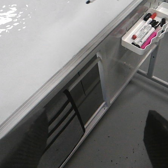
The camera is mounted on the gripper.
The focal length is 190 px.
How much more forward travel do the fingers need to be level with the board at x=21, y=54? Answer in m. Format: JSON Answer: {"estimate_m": 0.212}
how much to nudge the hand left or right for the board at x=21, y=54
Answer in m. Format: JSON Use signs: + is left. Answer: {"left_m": 0.125}
